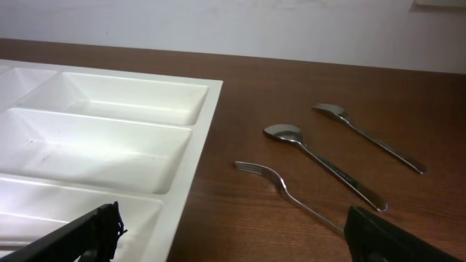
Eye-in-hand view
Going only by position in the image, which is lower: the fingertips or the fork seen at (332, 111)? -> The fingertips are lower in the image.
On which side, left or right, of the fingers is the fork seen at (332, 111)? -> With the gripper as reference, the fork seen at (332, 111) sits to the right.
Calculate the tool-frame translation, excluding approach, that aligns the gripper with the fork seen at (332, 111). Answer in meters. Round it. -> Aligning the claw with the fork seen at (332, 111) in the gripper's frame takes 0.17 meters right and 0.07 meters down.
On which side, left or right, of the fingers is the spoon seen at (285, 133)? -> With the gripper as reference, the spoon seen at (285, 133) sits to the right.
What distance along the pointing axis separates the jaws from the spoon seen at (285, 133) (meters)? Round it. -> In the pointing direction, the distance still to close between the jaws and the spoon seen at (285, 133) is 0.25 meters.
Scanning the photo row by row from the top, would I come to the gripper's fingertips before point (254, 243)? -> Yes.
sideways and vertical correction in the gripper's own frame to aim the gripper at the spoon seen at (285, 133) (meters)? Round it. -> The in-plane displacement from the gripper axis to the spoon seen at (285, 133) amounts to 0.08 meters right and 0.08 meters down.
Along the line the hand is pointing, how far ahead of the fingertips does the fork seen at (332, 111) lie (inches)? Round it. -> In the pointing direction, the distance still to close between the jaws and the fork seen at (332, 111) is 12 inches.
